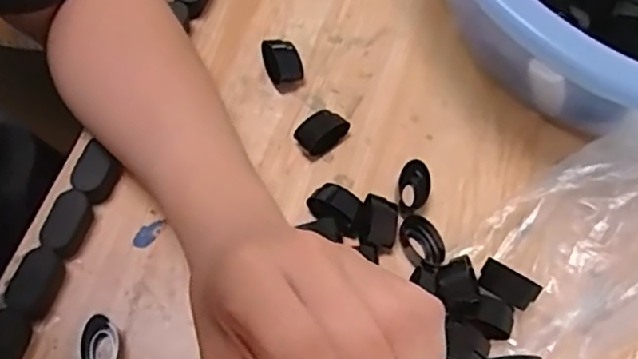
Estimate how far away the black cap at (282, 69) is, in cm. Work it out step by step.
Edge pixels: (268, 39), (289, 91)
Actual span ≈ 3.7 cm
Span in pixels = √((289 - 268)² + (91 - 39)²) = 56 px
Focal length ≈ 620 px
Depth = focal length × actual span / span in pixels = 620 × 3.7 / 56 = 41.0 cm
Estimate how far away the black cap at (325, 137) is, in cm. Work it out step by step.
Edge pixels: (303, 152), (344, 118)
Actual span ≈ 3.4 cm
Span in pixels = √((344 - 303)² + (152 - 118)²) = 53 px
Depth = focal length × actual span / span in pixels = 620 × 3.4 / 53 = 39.8 cm
